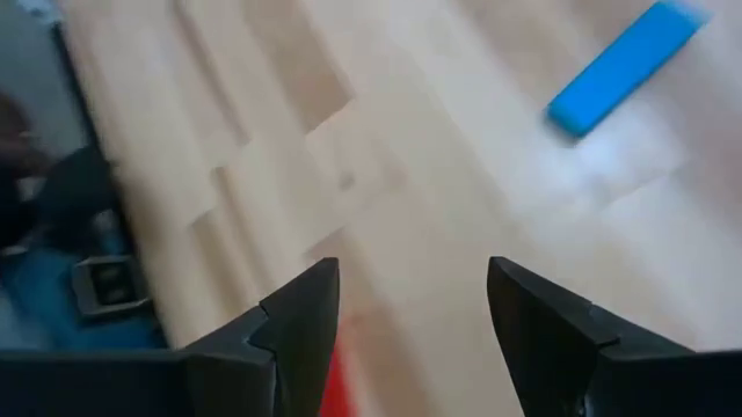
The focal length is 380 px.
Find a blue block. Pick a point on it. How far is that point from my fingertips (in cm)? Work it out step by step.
Where the fingertips would meet: pixel (412, 273), depth ≈ 10.9 cm
Blue block: pixel (668, 23), depth ≈ 18.6 cm
Ahead = object depth - fingertip depth = 18.6 - 10.9 = 7.7 cm
Right of the fingertips ≈ 13.5 cm
Down from the fingertips ≈ -11.1 cm
Total distance = sqrt(ahead^2 + right^2 + down^2) = sqrt(7.7^2 + 13.5^2 + (-11.1)^2) = 19.1 cm
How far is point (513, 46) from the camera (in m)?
0.227
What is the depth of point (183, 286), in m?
0.310
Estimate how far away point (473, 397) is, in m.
0.219
